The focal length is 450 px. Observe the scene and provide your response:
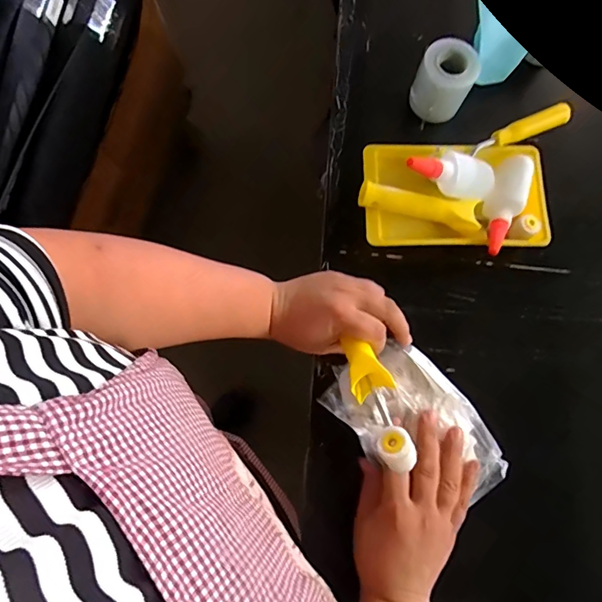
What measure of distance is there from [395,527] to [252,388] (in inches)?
36.43

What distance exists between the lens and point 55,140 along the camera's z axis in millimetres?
801

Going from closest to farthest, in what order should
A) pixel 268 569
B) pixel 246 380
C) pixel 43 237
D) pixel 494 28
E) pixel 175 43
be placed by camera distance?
1. pixel 268 569
2. pixel 43 237
3. pixel 494 28
4. pixel 246 380
5. pixel 175 43

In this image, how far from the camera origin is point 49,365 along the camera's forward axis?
0.727ft

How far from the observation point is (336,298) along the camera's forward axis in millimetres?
420

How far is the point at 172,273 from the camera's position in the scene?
0.37 m

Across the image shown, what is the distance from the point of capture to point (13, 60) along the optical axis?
0.74m

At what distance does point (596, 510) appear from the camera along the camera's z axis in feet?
1.73

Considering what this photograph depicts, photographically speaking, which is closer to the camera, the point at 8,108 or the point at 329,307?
the point at 329,307

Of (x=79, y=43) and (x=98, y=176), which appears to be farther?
(x=98, y=176)

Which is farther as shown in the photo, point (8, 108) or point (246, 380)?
point (246, 380)

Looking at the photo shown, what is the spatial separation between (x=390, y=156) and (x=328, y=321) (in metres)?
0.22

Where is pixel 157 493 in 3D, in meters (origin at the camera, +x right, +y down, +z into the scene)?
(-0.065, 0.087, 0.204)

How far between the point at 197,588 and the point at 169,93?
1185mm

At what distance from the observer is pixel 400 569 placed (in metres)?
0.38

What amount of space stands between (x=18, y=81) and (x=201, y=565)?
33.10 inches

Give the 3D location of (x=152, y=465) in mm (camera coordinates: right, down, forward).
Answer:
(-70, 78, 214)

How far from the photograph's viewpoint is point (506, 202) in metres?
0.50

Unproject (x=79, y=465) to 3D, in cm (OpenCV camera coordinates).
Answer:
(-9.0, 6.7, 18.4)

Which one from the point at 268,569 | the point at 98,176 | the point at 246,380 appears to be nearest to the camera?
the point at 268,569

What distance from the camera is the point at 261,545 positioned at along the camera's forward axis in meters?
0.24

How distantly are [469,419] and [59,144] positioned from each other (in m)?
0.81

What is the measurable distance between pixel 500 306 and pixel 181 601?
18.30 inches
